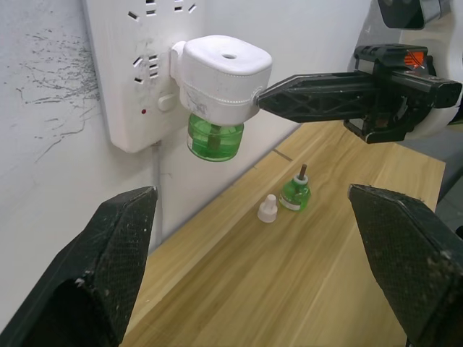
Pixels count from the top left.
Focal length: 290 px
Input: ok so the small white cap at x=268, y=210 and the green liquid bottle at x=213, y=142, which one is further away from the camera in this shot
Output: the small white cap
Input: Confirm or deny: the small white cap at x=268, y=210 is wider than 4.4 centimeters. Yes or no?
Output: no
Input: Along the viewing direction, how far away is the bare-wick green bottle at x=294, y=196?
Output: 43.1 centimeters
